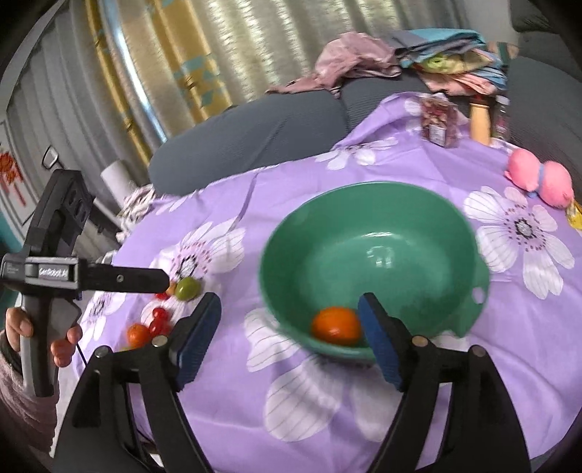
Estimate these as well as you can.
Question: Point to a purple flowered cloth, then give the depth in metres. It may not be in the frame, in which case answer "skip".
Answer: (339, 403), 0.141 m

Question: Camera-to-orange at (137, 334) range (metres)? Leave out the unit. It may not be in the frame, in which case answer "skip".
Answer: 0.245

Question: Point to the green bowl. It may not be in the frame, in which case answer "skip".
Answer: (374, 233)

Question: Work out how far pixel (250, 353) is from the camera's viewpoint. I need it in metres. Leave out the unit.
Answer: 0.200

